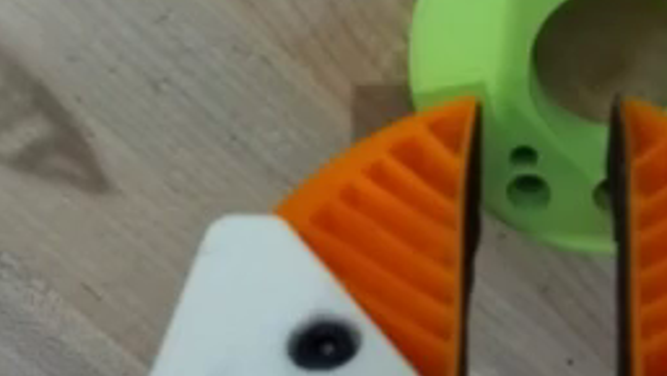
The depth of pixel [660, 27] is 0.208 m.
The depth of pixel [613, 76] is 0.215 m.
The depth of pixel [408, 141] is 0.170 m.
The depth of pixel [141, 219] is 0.251 m.
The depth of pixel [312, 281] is 0.134 m.
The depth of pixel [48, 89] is 0.241 m.
